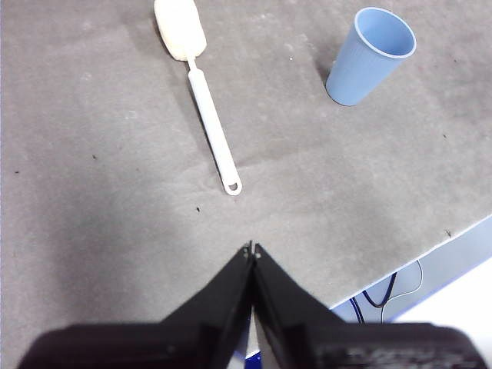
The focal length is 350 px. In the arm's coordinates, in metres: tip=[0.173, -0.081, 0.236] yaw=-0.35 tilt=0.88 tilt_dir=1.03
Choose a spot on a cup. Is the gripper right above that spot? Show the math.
Cup: at (380, 41)
Where the gripper would land: (197, 334)
Error right in the image ≈ 0.209 m
Error up in the image ≈ 0.355 m
Image right, in the arm's axes = (cos(yaw), sin(yaw)) = (cos(-0.35), sin(-0.35)) = (0.939, -0.343)
Image up, in the arm's axes = (-sin(yaw), cos(yaw)) = (0.343, 0.939)
Move = error right × image right + error up × image up = 0.209 × (0.939, -0.343) + 0.355 × (0.343, 0.939) = (0.318, 0.262) m
Goal = tip + move = (0.173, -0.081) + (0.318, 0.262) = (0.491, 0.181) m
Length of the move = √(0.318² + 0.262²) = 0.412 m
Lined up (within 0.02 m)? 0.412 ≥ 0.02, so no
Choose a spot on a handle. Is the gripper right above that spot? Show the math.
Handle: at (233, 186)
Where the gripper would land: (197, 334)
Error right in the image ≈ 0.029 m
Error up in the image ≈ 0.156 m
Image right, in the arm's axes = (cos(yaw), sin(yaw)) = (cos(-0.35), sin(-0.35)) = (0.939, -0.343)
Image up, in the arm's axes = (-sin(yaw), cos(yaw)) = (0.343, 0.939)
Move = error right × image right + error up × image up = 0.029 × (0.939, -0.343) + 0.156 × (0.343, 0.939) = (0.081, 0.137) m
Goal = tip + move = (0.173, -0.081) + (0.081, 0.137) = (0.254, 0.056) m
Length of the move = √(0.081² + 0.137²) = 0.159 m
Lined up (within 0.02 m)? 0.159 ≥ 0.02, so no
